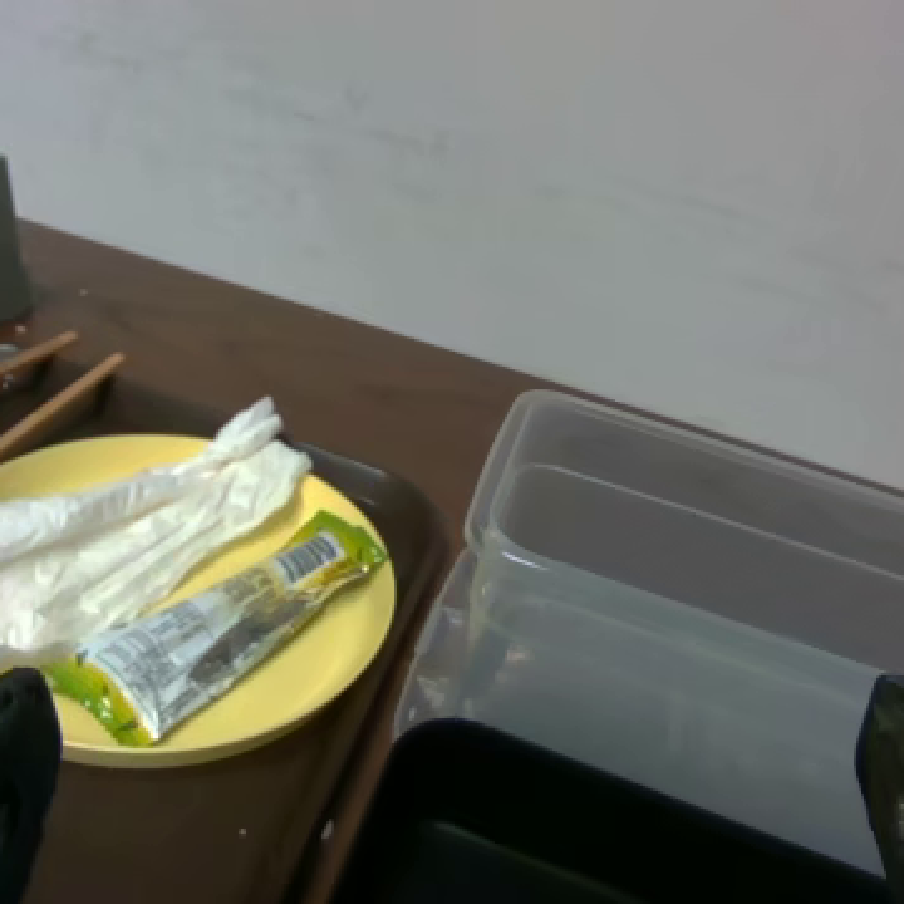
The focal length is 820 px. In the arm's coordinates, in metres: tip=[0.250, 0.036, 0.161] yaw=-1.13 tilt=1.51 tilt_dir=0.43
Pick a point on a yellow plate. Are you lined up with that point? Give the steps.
Yellow plate: pixel (307, 674)
Spot straight below the gripper: below the image
Error right in the image ~ -0.026 m
Error up in the image ~ 0.168 m
Image right, in the arm's axes = (cos(yaw), sin(yaw)) = (cos(-1.13), sin(-1.13)) = (0.427, -0.904)
Image up, in the arm's axes = (-sin(yaw), cos(yaw)) = (0.904, 0.427)
Move = error right * image right + error up * image up = -0.026 * (0.427, -0.904) + 0.168 * (0.904, 0.427) = (0.141, 0.095) m
New position = tip + move = (0.250, 0.036) + (0.141, 0.095) = (0.391, 0.131) m
Distance to move = sqrt(0.141**2 + 0.095**2) = 0.170 m
Lined up (within 0.02 m)? 0.170 >= 0.02, so no
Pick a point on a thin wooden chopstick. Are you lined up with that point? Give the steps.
Thin wooden chopstick: pixel (61, 405)
Spot straight below the gripper: below the image
Error right in the image ~ -0.176 m
Error up in the image ~ 0.307 m
Image right, in the arm's axes = (cos(yaw), sin(yaw)) = (cos(-1.13), sin(-1.13)) = (0.427, -0.904)
Image up, in the arm's axes = (-sin(yaw), cos(yaw)) = (0.904, 0.427)
Move = error right * image right + error up * image up = -0.176 * (0.427, -0.904) + 0.307 * (0.904, 0.427) = (0.202, 0.290) m
New position = tip + move = (0.250, 0.036) + (0.202, 0.290) = (0.452, 0.326) m
Distance to move = sqrt(0.202**2 + 0.290**2) = 0.353 m
Lined up (within 0.02 m)? 0.353 >= 0.02, so no
